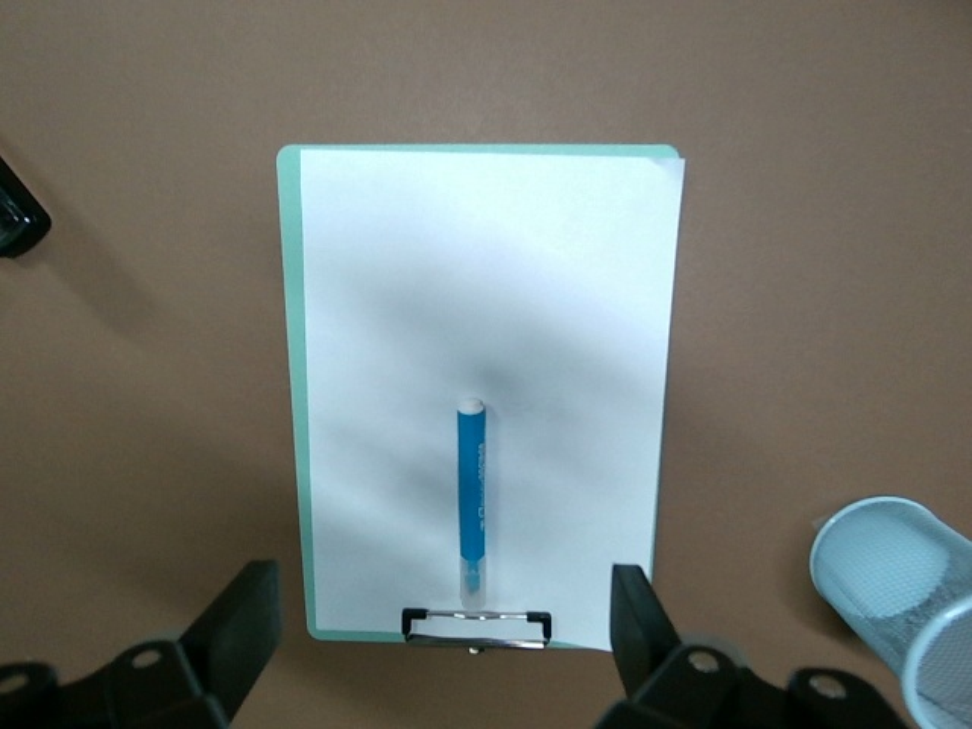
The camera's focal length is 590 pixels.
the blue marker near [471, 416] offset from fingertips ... right by 0 cm, up by 1 cm, forward by 17 cm
